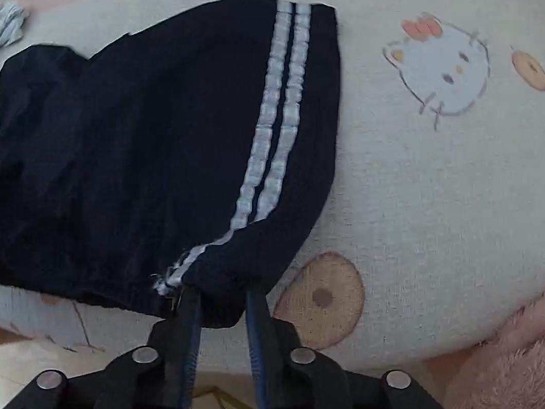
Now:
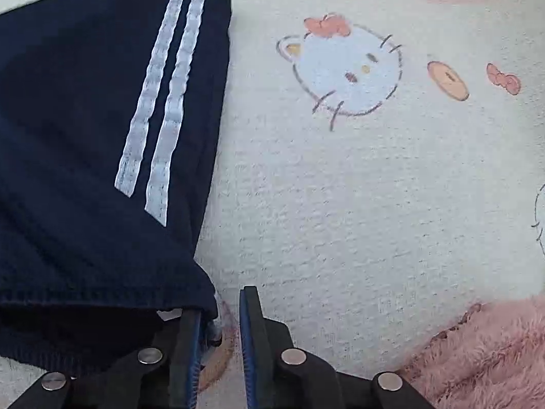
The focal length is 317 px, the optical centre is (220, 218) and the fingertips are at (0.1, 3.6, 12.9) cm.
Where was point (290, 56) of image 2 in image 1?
[396, 62]
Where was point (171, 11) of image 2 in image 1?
[280, 23]
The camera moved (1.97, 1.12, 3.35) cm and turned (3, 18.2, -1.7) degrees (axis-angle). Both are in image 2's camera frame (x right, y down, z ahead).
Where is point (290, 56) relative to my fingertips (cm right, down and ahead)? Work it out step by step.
Match in image 1: (396, 62)
Lens distortion: too large to triangulate
Estimated depth: about 20.8 cm
Right of the camera: about 5.2 cm
Down from the camera: about -12.0 cm
From the fingertips = (right, down, depth) - fingertips = (5.2, -12.0, 20.8) - (0.1, 3.6, 12.9) = (5.1, -15.6, 7.9) cm
Between the fingers? no
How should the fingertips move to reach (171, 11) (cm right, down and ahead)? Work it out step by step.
Match in image 1: (280, 23)
Lens distortion: too large to triangulate
Estimated depth: about 17.6 cm
Right of the camera: about -3.3 cm
Down from the camera: about -13.8 cm
From the fingertips = (right, down, depth) - fingertips = (-3.3, -13.8, 17.6) - (0.1, 3.6, 12.9) = (-3.4, -17.4, 4.7) cm
Between the fingers? no
